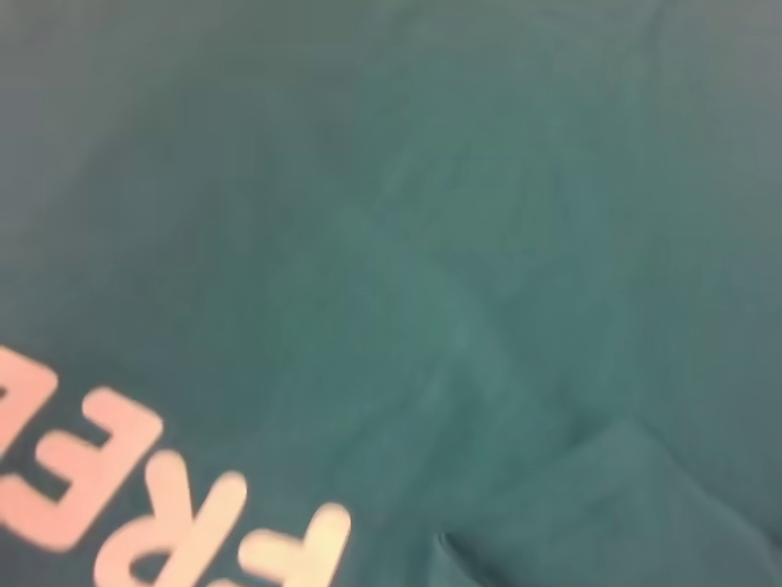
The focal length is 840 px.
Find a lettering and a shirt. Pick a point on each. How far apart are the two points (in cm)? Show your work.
Lettering: pixel (153, 522), depth ≈ 27.1 cm
Shirt: pixel (458, 251), depth ≈ 34.7 cm
Offset in the image plane ≈ 13.6 cm
Depth offset = 34.7 − 27.1 = 7.6 cm
Distance = √(offset in the image plane² + depth offset²) = √(13.6² + 7.6²) = 15.6 cm
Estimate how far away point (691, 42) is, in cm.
44.9
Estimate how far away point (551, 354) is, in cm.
32.1
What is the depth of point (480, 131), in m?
0.392
